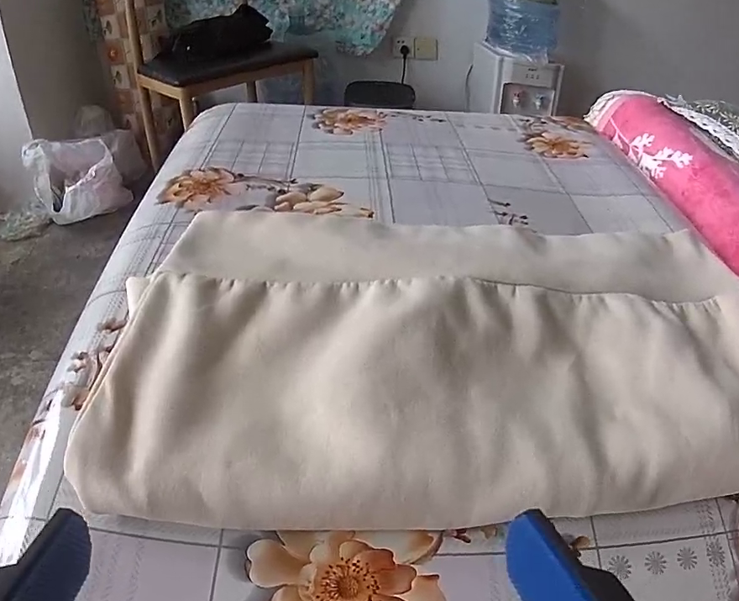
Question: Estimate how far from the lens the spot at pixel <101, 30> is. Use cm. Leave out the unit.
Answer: 144.9

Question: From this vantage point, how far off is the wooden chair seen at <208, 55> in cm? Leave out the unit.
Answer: 118.2

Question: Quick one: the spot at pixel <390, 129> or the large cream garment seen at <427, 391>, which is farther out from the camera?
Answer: spot at pixel <390, 129>

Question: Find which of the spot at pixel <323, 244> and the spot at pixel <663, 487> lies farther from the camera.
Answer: spot at pixel <323, 244>

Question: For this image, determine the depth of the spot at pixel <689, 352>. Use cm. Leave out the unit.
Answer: 29.7

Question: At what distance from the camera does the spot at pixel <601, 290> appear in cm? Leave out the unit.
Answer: 34.5

